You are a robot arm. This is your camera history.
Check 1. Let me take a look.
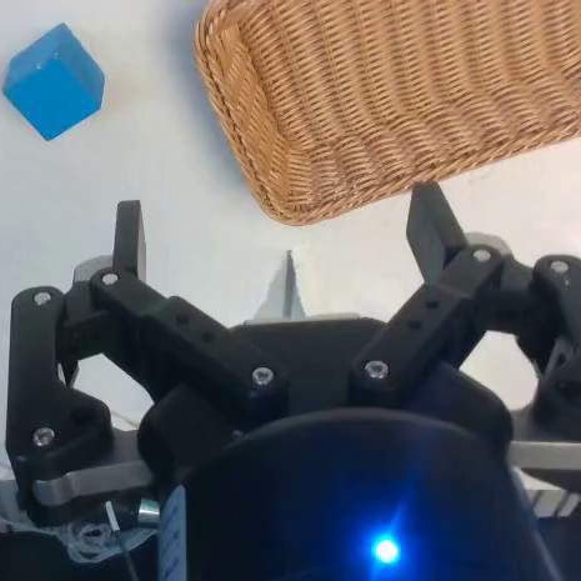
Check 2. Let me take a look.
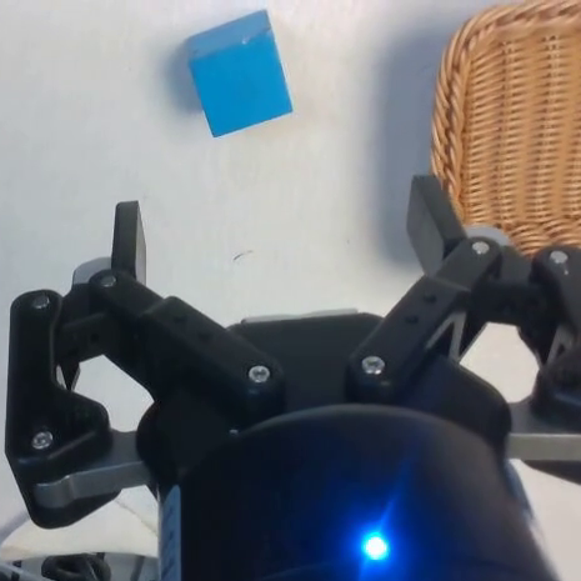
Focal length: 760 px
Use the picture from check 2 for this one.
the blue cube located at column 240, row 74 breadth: 2.0 inches
